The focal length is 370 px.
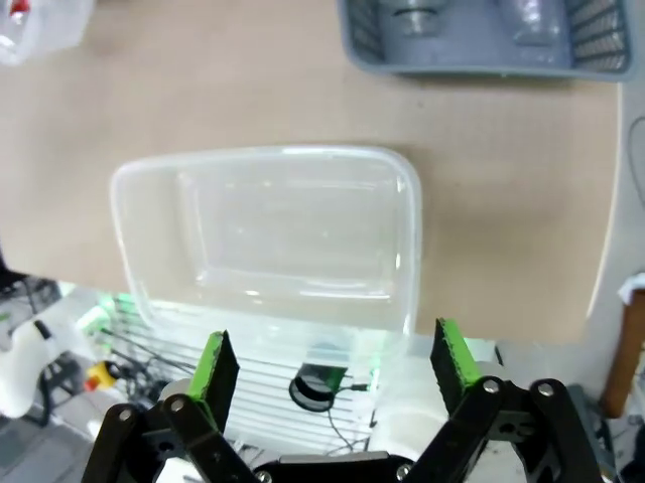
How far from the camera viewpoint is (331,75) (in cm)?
35.3

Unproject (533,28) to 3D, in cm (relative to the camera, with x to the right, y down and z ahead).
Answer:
(20.8, -21.8, 27.1)

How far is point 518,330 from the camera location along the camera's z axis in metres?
0.39

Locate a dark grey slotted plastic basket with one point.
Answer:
(453, 60)

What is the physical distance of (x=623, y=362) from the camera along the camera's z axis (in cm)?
102.4

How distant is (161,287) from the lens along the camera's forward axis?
0.45 metres

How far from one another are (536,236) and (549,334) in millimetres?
129

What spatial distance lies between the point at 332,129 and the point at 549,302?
1.037 feet

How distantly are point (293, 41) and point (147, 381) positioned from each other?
855 millimetres

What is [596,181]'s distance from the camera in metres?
0.31

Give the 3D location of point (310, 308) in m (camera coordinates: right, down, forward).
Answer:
(-0.015, 0.074, 0.455)

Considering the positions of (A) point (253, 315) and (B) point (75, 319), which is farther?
(B) point (75, 319)

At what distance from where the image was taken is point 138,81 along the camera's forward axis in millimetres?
415

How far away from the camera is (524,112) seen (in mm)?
310

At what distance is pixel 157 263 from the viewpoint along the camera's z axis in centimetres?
43.8

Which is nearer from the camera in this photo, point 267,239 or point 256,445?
point 267,239

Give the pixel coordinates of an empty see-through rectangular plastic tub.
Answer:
[268, 236]

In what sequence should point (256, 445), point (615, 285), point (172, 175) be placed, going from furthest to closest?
point (615, 285)
point (256, 445)
point (172, 175)

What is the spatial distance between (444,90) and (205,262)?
1.196 feet
